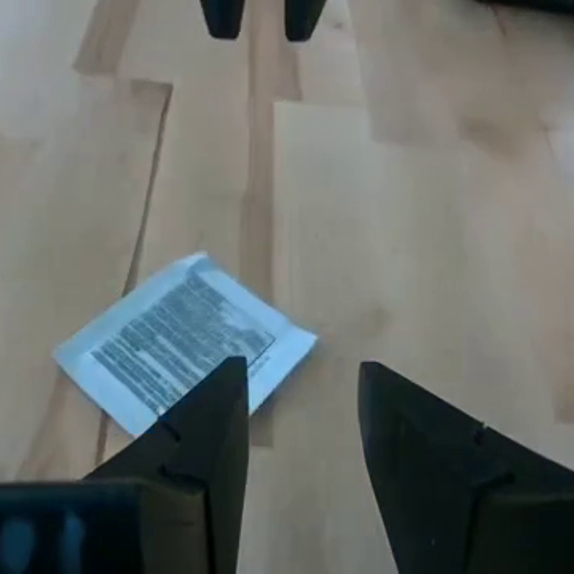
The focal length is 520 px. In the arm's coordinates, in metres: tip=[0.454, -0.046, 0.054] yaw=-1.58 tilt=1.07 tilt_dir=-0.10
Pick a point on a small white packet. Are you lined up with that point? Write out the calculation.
Small white packet: at (188, 321)
Where the gripper would land if it went straight down: (279, 452)
Offset right in the image: about -0.027 m
Offset up in the image: about 0.037 m
Image right, in the arm's axes = (cos(yaw), sin(yaw)) = (cos(-1.58), sin(-1.58)) = (-0.009, -1.000)
Image up, in the arm's axes = (-sin(yaw), cos(yaw)) = (1.000, -0.009)
Move = offset right * image right + offset up * image up = -0.027 * (-0.009, -1.000) + 0.037 * (1.000, -0.009) = (0.037, 0.027) m
Target = tip + move = (0.454, -0.046) + (0.037, 0.027) = (0.491, -0.019) m
Distance to move = sqrt(0.037^2 + 0.027^2) = 0.046 m
Lined up (within 0.02 m)? 0.046 >= 0.02, so no
